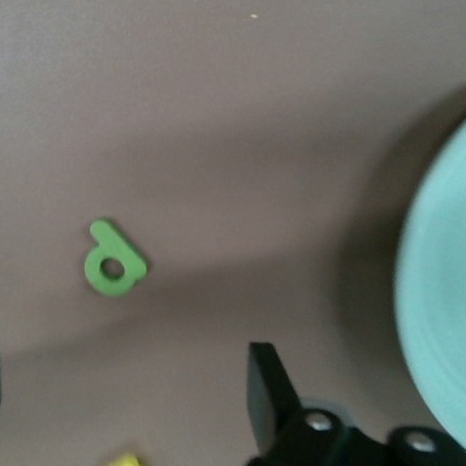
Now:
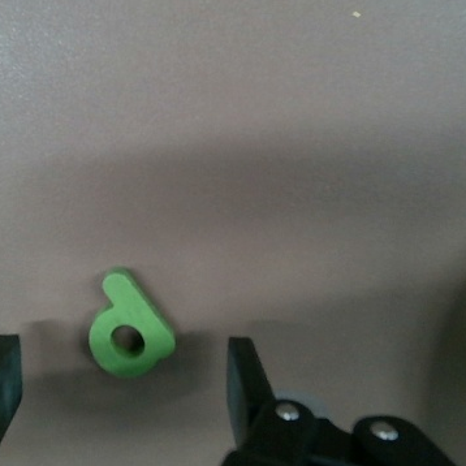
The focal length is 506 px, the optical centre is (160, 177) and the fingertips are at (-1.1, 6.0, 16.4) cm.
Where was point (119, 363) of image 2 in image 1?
[106, 285]
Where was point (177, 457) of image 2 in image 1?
[154, 352]
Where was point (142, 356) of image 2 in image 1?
[123, 279]
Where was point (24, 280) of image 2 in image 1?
[33, 231]
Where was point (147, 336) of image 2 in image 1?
[126, 265]
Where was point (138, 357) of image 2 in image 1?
[120, 280]
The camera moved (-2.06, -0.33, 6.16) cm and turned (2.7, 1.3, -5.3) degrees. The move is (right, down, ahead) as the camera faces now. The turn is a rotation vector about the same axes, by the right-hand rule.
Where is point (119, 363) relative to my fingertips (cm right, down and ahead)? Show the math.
In image 1: (106, 285)
Lens distortion: small
Corrected for the turn = (106, 285) rotated by (-2.7, -1.3, 5.3) degrees = (83, 304)
Shift in y = 304 - 363 = -59 px
Pixels from centre = 304 - 177 = 127 px
Depth = (focal length * move down - pixels from centre * move ahead) / shift = (506 * (-0.33) - 127 * 6.16) / (-59) = (-166.98 - 782.32) / (-59) = -949.3 / (-59) = 16.1 cm
Right of the camera = (x - centre x) * depth / focal length = (119 - 160) * 16.1 / 506 = -1.3 cm
Down from the camera = (y - centre y) * depth / focal length = (363 - 177) * 16.1 / 506 = 5.9 cm
From the fingertips = (right, down, depth) - fingertips = (-1.3, 5.9, 16.1) - (-1.1, 6.0, 16.4) = (-0.2, -0.1, -0.3) cm
Would the fingertips close on that exact spot? yes
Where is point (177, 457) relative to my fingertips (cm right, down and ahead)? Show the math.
In image 1: (154, 352)
Lens distortion: small
Corrected for the turn = (154, 352) rotated by (-2.7, -1.3, 5.3) degrees = (125, 377)
Shift in y = 377 - 457 = -80 px
Pixels from centre = 377 - 177 = 200 px
Depth = (focal length * move down - pixels from centre * move ahead) / shift = (506 * (-0.33) - 200 * 6.16) / (-80) = (-166.98 - 1232) / (-80) = -1398.98 / (-80) = 17.5 cm
Right of the camera = (x - centre x) * depth / focal length = (177 - 160) * 17.5 / 506 = 0.6 cm
Down from the camera = (y - centre y) * depth / focal length = (457 - 177) * 17.5 / 506 = 9.7 cm
From the fingertips = (right, down, depth) - fingertips = (0.6, 9.7, 17.5) - (-1.1, 6.0, 16.4) = (1.7, 3.7, 1.1) cm
Would the fingertips close on that exact spot? no
